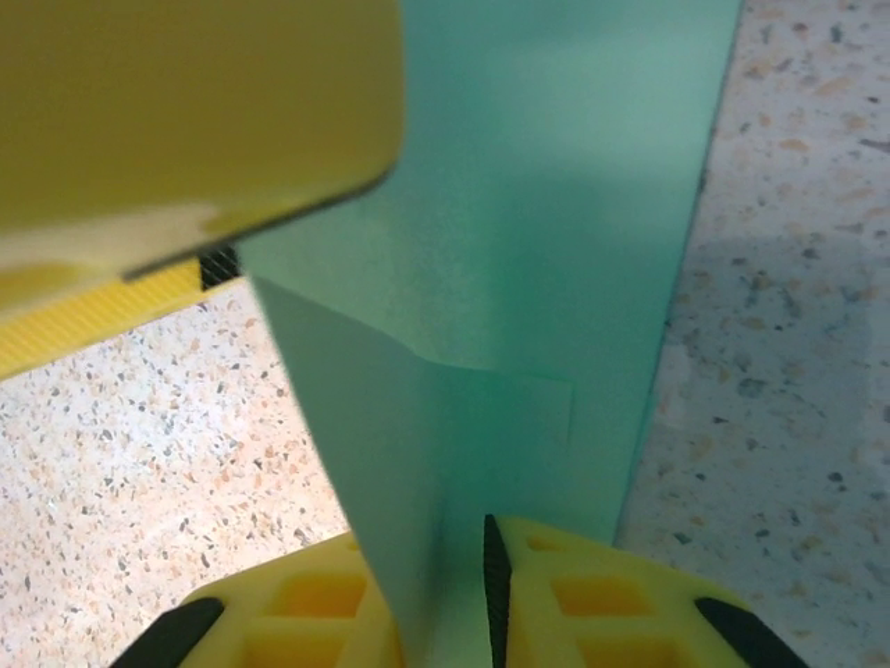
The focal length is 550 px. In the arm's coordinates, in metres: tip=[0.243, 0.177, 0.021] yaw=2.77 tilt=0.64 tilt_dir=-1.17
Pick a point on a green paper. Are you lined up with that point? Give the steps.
Green paper: at (465, 313)
Going straight down, the gripper lands at: (484, 519)
Offset right in the image ≈ -0.004 m
Offset up in the image ≈ 0.039 m
Image right, in the arm's axes = (cos(yaw), sin(yaw)) = (cos(2.77), sin(2.77)) = (-0.932, 0.363)
Image up, in the arm's axes = (-sin(yaw), cos(yaw)) = (-0.363, -0.932)
Move = offset right · image right + offset up · image up = -0.004 · (-0.932, 0.363) + 0.039 · (-0.363, -0.932) = (-0.010, -0.038) m
Target = tip + move = (0.243, 0.177) + (-0.010, -0.038) = (0.233, 0.139) m
Distance to move = √((-0.010)² + (-0.038)²) = 0.039 m
Lined up (within 0.02 m)? 0.039 ≥ 0.02, so no
